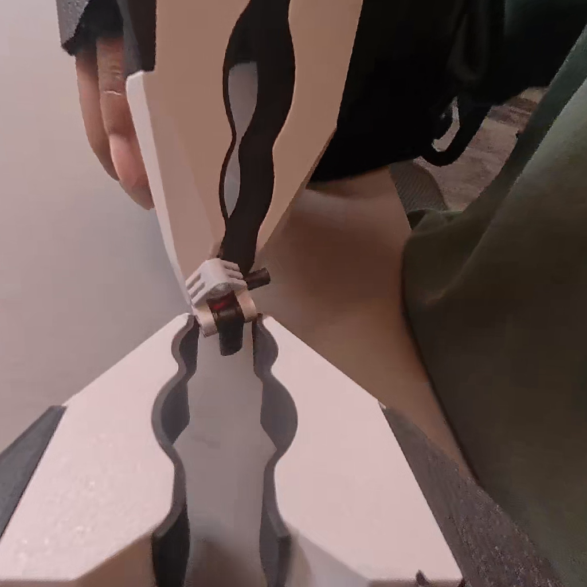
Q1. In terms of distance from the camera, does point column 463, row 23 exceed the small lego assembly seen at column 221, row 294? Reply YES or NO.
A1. YES

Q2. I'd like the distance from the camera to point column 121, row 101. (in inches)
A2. 5.3 inches

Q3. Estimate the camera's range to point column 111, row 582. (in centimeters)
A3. 5.6 centimeters

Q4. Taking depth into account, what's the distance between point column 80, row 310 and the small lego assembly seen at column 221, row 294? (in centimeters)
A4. 7.8 centimeters

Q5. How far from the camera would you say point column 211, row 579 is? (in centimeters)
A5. 13.5 centimeters

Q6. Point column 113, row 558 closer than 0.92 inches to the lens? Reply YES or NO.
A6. NO

